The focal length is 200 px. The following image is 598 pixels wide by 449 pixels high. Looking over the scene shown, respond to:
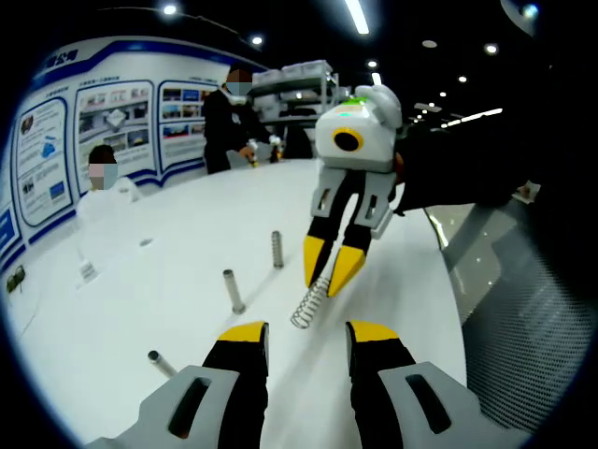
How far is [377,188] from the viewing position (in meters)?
0.18

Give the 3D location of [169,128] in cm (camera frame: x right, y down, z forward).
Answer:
(-151.5, -113.7, 164.8)

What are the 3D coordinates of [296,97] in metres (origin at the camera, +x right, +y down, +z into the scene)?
(-0.138, -2.550, 3.241)

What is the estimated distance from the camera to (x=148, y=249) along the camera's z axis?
0.33 meters

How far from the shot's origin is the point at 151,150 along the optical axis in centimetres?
153.4

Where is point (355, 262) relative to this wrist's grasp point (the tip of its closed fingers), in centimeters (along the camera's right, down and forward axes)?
(3.9, -3.1, 4.4)

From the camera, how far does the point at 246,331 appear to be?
0.295ft

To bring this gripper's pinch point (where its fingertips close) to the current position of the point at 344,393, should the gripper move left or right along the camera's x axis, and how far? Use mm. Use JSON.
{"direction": "right", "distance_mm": 31}

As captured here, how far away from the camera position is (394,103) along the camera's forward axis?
136mm

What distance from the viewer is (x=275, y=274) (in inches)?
10.98

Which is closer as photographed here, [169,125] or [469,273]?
[469,273]

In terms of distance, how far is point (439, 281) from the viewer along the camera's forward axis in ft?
0.81

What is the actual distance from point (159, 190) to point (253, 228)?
6.810 feet

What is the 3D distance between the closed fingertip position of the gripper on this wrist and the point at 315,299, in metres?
0.04

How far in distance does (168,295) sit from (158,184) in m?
2.17

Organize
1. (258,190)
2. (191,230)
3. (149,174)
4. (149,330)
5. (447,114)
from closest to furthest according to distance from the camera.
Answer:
1. (149,330)
2. (191,230)
3. (258,190)
4. (149,174)
5. (447,114)

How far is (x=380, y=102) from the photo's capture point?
0.14 meters

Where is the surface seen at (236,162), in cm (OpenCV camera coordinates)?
(-51.6, -51.7, 141.0)

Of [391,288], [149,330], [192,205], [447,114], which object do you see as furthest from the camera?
[447,114]

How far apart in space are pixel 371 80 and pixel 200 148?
382.4cm

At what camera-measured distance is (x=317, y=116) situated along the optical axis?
208.4 cm

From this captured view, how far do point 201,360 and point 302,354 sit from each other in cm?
10.2

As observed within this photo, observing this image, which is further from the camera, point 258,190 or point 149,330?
point 258,190

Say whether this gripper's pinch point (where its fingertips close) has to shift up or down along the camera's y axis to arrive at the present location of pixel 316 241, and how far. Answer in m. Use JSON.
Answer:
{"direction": "up", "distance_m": 0.047}

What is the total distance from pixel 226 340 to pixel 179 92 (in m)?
2.63

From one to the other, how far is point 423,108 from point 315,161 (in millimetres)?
4600

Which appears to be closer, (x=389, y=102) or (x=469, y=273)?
(x=389, y=102)
